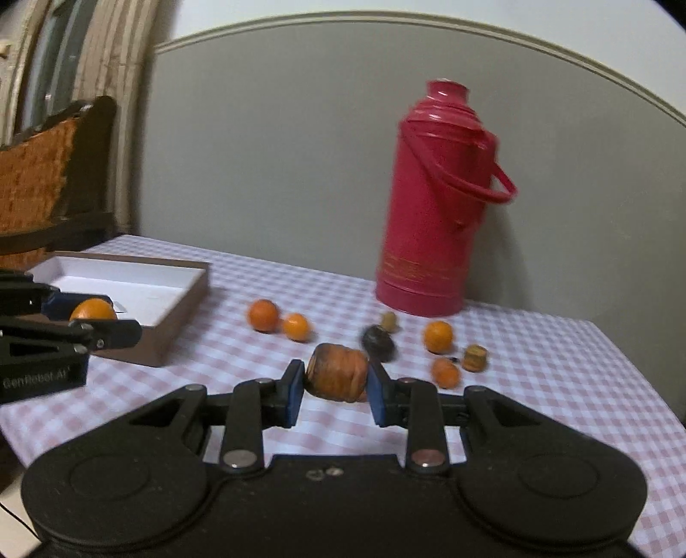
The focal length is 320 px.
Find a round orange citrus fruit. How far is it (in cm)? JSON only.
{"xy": [263, 312], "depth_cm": 36.6}
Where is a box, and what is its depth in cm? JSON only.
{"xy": [160, 293], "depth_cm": 42.6}
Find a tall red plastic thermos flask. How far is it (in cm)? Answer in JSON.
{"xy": [453, 132], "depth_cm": 38.4}
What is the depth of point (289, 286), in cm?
52.5
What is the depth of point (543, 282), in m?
0.546
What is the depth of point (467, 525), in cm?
3.8
